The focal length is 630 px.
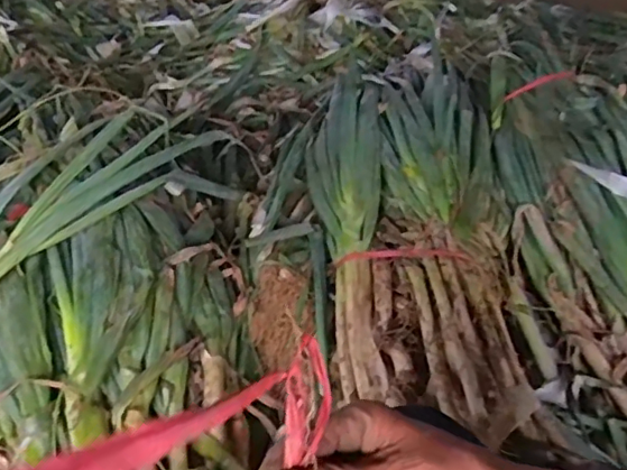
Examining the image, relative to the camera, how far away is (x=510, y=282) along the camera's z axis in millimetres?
1025

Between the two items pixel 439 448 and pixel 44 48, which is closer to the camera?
pixel 439 448

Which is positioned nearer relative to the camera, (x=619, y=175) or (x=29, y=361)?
(x=29, y=361)

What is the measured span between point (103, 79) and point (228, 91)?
0.410 m

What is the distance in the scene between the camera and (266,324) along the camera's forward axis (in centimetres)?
98.9

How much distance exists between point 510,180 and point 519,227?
109 millimetres

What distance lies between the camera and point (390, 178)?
1.073 m

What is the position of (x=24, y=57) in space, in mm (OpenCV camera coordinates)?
(-892, -547, 1974)

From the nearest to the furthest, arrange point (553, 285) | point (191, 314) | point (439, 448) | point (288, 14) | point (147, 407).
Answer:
point (439, 448) → point (147, 407) → point (191, 314) → point (553, 285) → point (288, 14)

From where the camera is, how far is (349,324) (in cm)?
91.3

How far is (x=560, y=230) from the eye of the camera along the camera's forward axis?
3.537ft

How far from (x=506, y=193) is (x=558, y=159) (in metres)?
0.134

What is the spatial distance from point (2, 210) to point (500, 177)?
2.831 feet

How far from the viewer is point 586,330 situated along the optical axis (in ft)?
3.345

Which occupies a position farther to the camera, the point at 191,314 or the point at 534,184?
the point at 534,184

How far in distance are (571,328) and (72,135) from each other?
91.1 centimetres

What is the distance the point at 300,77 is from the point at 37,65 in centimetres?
81.6

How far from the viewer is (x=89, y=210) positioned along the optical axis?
97.0 centimetres

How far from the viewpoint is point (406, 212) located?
101.0 cm

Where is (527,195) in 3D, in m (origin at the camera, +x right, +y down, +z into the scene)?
(0.389, -0.071, 1.119)

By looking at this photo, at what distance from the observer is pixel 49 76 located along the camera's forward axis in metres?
1.950

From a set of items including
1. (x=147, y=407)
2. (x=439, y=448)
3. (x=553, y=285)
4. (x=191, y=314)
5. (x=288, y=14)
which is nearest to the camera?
(x=439, y=448)

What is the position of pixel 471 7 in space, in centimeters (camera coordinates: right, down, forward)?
(58.4, -83.9, 227.9)
